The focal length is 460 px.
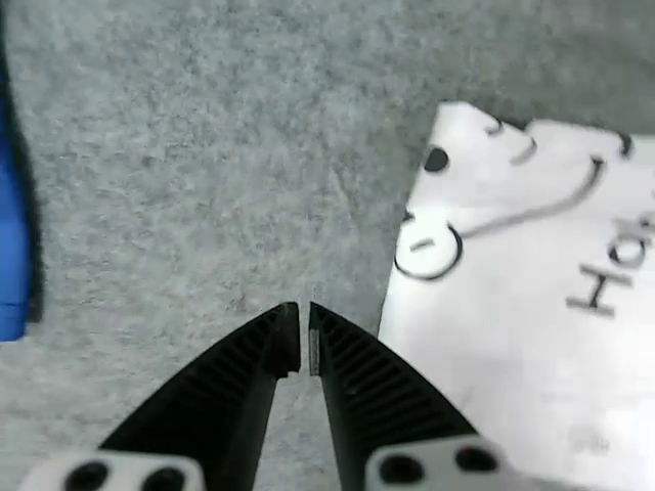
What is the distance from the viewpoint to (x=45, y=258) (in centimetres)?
20.8

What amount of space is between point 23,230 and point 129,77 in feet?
0.26

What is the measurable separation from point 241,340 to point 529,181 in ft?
0.42

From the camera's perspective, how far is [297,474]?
0.805 ft

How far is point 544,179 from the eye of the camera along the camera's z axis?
0.583 ft

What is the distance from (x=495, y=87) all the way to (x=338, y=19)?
6.2 cm

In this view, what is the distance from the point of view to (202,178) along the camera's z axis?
0.19m

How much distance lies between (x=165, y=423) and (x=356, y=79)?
0.13 metres

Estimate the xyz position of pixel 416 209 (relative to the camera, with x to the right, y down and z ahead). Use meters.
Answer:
(0.040, -0.012, 0.184)

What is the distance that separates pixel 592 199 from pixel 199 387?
15.5 centimetres

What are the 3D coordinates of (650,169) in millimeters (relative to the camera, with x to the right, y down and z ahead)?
(122, -26, 170)

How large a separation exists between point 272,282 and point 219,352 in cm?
9.5

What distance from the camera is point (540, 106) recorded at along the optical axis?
173mm

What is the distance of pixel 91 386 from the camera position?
22.9cm

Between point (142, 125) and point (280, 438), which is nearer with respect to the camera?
point (142, 125)

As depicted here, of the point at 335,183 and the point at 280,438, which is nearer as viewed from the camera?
the point at 335,183

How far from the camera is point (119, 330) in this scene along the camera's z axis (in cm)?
21.8

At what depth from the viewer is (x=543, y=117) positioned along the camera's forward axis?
17.4cm

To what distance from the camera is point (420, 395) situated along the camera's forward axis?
0.306 ft

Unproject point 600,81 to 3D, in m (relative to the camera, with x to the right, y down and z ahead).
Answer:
(0.103, -0.057, 0.169)
